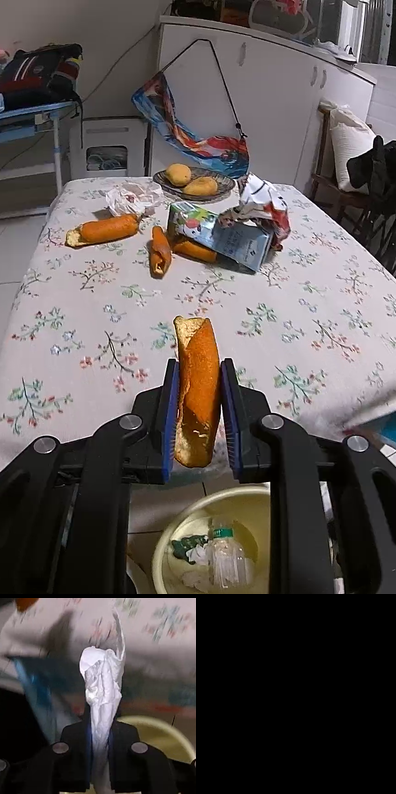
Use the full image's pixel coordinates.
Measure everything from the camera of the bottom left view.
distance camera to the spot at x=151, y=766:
7 centimeters
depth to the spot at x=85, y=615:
21 centimeters
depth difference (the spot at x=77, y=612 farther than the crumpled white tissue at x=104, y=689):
11 centimeters
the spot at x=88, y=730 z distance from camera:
9 centimeters
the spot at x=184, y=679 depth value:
18 centimeters
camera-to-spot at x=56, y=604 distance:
24 centimeters
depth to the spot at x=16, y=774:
7 centimeters
